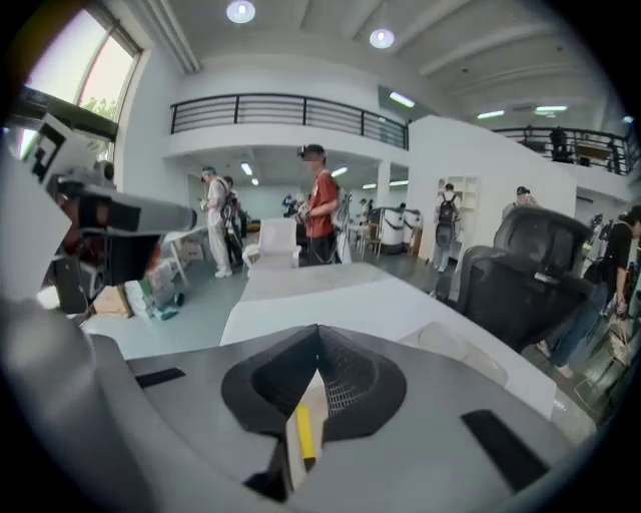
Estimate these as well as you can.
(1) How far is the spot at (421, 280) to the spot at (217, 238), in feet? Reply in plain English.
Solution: ~10.5 feet
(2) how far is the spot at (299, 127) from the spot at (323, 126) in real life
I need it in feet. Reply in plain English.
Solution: Roughly 2.0 feet.
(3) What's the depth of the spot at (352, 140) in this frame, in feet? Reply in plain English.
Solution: Depth: 9.6 feet.
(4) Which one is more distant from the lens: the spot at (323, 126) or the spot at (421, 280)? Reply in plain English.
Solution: The spot at (323, 126) is the farther one.
